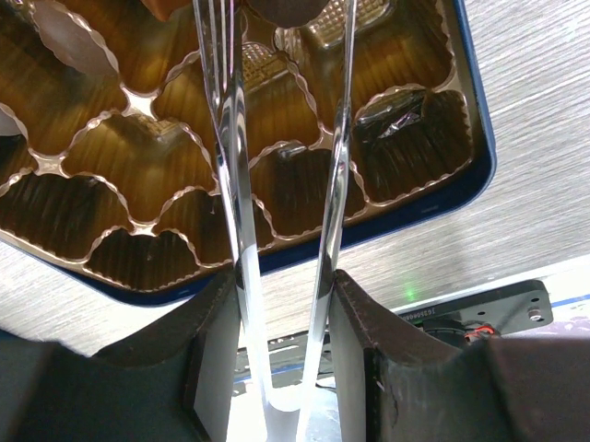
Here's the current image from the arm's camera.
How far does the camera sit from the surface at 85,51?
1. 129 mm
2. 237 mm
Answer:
1
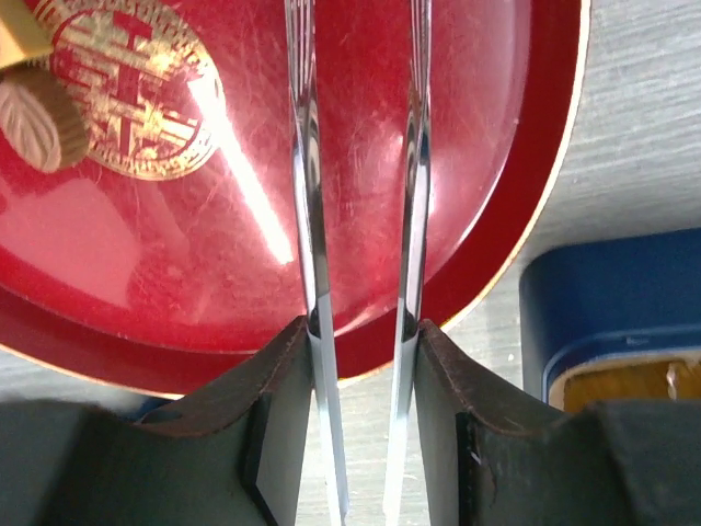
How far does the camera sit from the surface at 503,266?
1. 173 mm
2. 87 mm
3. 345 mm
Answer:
1
